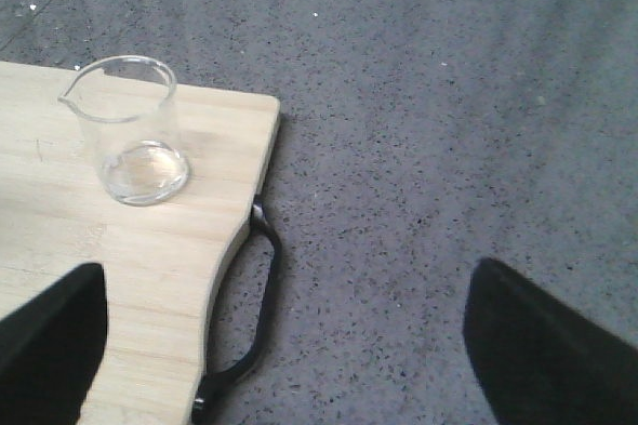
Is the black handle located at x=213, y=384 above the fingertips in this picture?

no

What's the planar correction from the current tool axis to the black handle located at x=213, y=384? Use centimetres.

3.2 cm to the left and 8.8 cm down

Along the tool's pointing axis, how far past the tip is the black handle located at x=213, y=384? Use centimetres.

approximately 6.7 cm

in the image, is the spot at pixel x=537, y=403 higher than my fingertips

no

